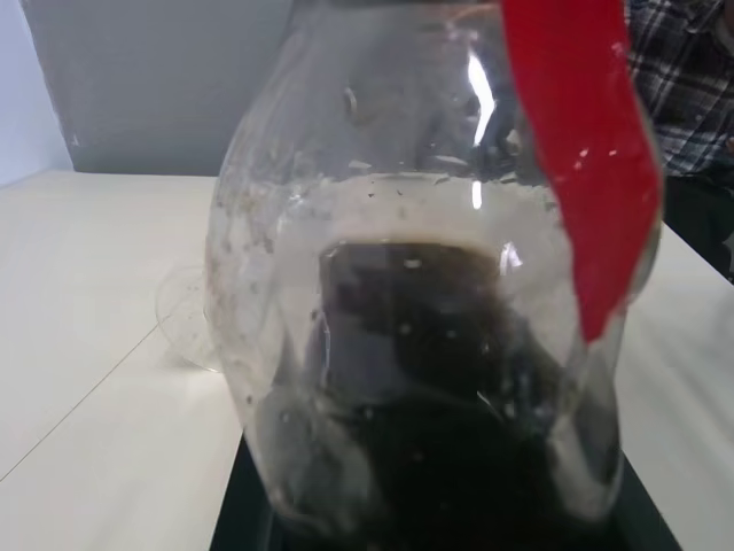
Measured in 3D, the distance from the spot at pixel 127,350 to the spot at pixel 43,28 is 61.0 cm.
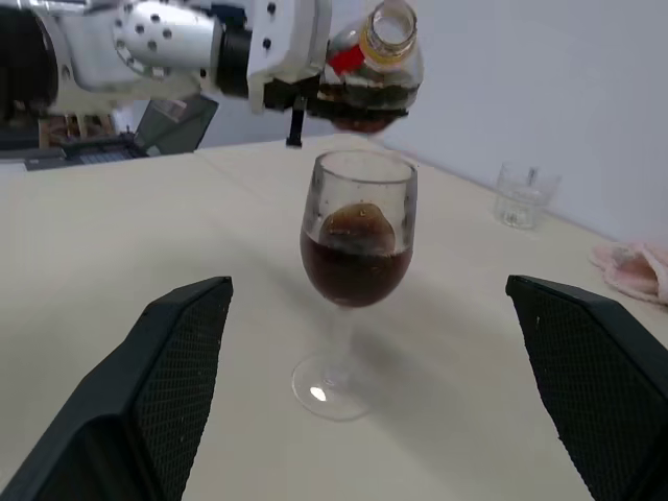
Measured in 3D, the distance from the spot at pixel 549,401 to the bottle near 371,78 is 22.7 cm.
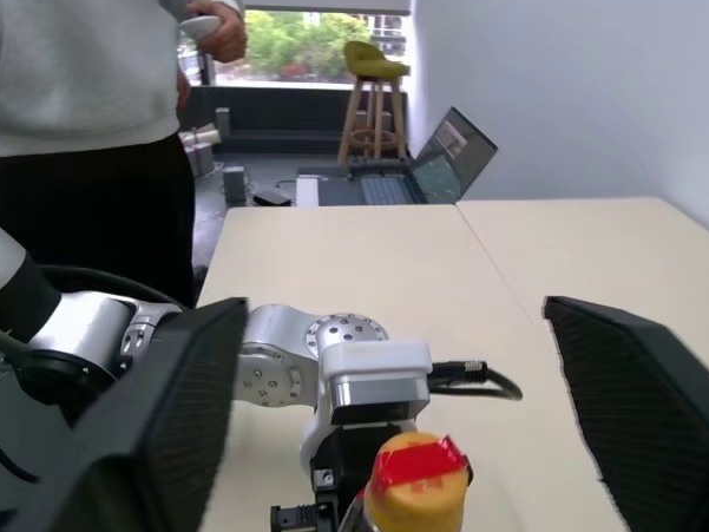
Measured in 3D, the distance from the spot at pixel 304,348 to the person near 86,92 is 57.1 cm.
